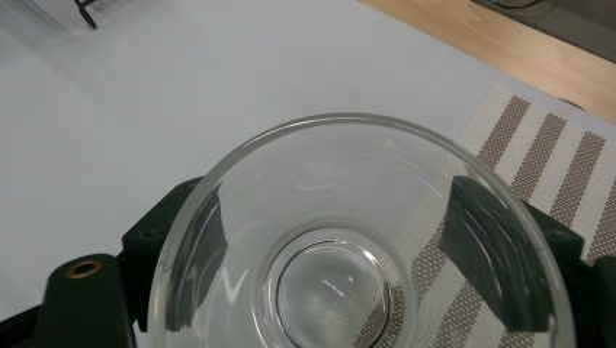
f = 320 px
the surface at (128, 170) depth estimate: 0.177 m
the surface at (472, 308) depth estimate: 0.141 m
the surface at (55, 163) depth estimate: 0.178 m
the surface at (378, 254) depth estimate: 0.141 m
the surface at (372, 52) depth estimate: 0.217 m
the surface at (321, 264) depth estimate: 0.133 m
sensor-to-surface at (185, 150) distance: 0.183 m
